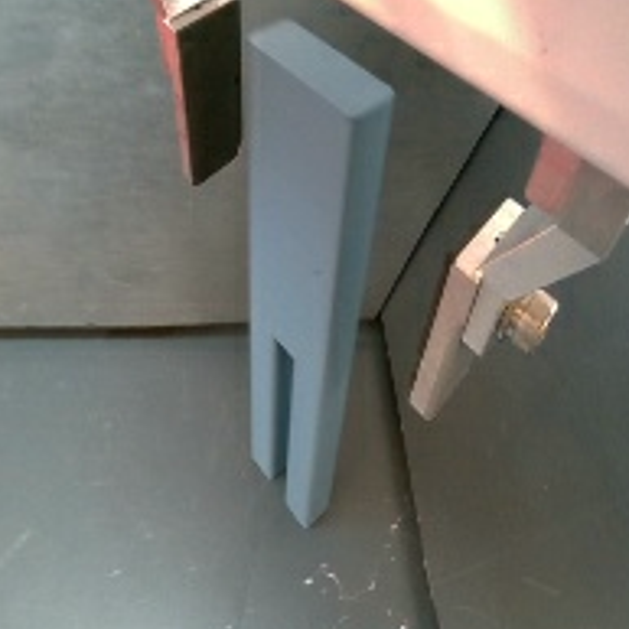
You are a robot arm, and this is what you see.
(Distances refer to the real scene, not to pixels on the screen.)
> Now find how far the spot at pixel <467, 503> is from the spot at pixel <96, 141>. No need to be exact.
9 inches
> Tell me the distance between the spot at pixel <164, 386> and the spot at pixel <395, 581>. No need to be exact.
5 inches
> From the camera's point of view, is the spot at pixel <607, 226> or the spot at pixel <164, 386> farther away?
The spot at pixel <164, 386>
> Is the spot at pixel <395, 477> nearer the camera than the spot at pixel <467, 503>, or is it the reverse?
The spot at pixel <467, 503>
> What depth does the camera see the spot at pixel <96, 141> at? No need to be exact.
10 inches
